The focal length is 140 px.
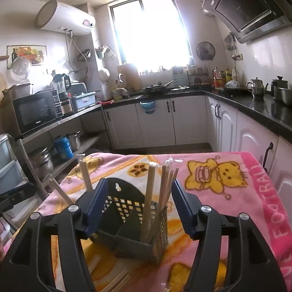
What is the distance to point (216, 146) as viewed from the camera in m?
1.260

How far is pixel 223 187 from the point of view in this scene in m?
0.349

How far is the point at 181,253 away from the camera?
0.688 feet

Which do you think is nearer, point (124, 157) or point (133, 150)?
point (124, 157)

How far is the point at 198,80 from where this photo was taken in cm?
168.2

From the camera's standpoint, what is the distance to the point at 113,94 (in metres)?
2.024

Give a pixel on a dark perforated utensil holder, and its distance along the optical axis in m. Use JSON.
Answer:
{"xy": [134, 215], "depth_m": 0.227}

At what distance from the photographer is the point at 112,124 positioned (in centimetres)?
176.0

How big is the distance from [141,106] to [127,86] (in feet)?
2.118

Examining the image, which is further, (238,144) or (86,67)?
(86,67)

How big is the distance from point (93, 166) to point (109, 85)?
1.819 metres

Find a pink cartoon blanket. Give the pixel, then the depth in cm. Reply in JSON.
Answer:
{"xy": [242, 191], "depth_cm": 31.3}

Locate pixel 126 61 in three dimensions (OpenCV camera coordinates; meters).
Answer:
(-0.304, -1.399, 1.950)

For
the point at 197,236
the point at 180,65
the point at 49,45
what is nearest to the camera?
the point at 197,236

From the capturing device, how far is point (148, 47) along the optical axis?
5.852ft

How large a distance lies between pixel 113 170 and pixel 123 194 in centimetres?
33.0

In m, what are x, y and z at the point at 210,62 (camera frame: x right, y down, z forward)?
(0.960, -1.215, 1.590)

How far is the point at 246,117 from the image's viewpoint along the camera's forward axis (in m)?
0.544

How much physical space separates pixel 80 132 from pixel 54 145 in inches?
20.75
